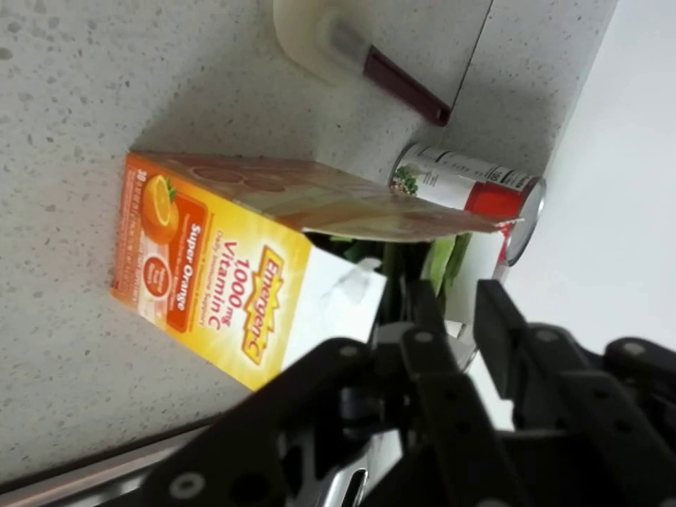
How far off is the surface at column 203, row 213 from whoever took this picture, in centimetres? 20.0 cm
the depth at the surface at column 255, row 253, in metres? 0.188 m
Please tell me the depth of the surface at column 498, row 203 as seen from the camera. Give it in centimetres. 37.6 cm
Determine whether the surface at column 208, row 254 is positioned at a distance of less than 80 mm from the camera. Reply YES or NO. NO
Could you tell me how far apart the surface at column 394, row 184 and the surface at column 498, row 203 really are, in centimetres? 8.7 cm
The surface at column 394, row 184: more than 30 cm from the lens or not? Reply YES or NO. YES
